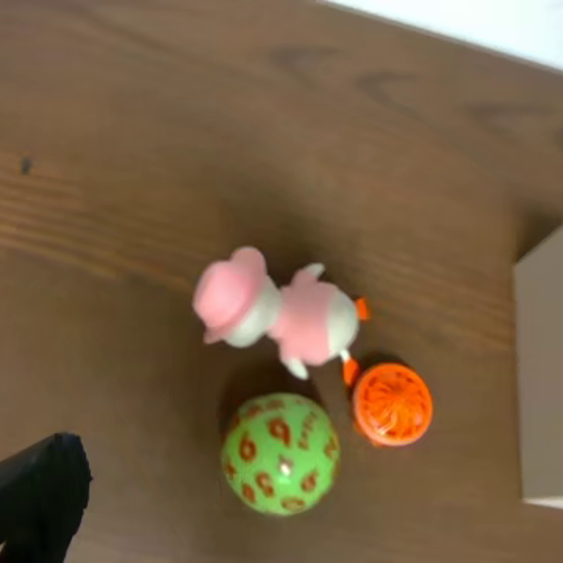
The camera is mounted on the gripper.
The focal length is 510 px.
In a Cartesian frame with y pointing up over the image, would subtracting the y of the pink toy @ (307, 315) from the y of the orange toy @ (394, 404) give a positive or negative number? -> negative
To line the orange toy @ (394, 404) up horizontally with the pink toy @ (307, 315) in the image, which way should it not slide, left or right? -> right
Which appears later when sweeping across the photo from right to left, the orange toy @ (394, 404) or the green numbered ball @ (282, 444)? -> the green numbered ball
